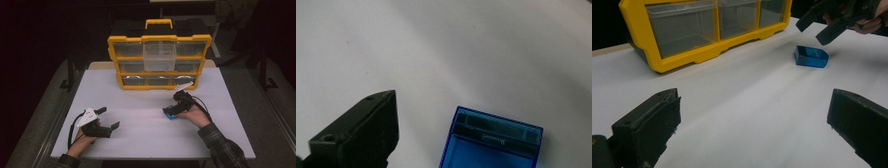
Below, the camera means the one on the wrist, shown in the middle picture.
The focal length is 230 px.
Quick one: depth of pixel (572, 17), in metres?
0.166
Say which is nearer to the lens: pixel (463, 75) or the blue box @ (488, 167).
blue box @ (488, 167)
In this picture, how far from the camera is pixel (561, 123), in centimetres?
13.7
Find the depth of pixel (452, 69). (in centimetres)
17.1
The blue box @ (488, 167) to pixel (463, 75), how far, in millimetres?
70
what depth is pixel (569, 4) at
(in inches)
6.8
